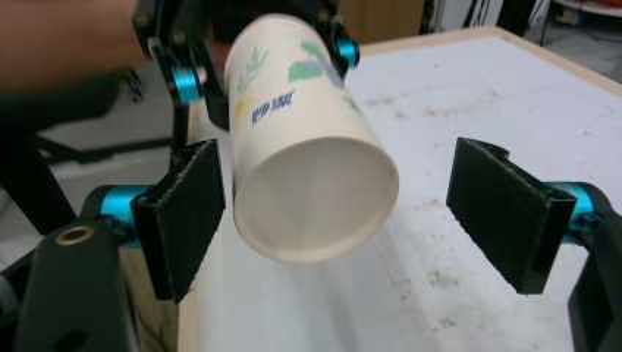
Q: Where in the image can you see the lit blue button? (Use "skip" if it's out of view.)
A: skip
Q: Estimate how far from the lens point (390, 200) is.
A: 10.7 cm
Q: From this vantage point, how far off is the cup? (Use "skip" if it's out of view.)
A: 10.8 cm
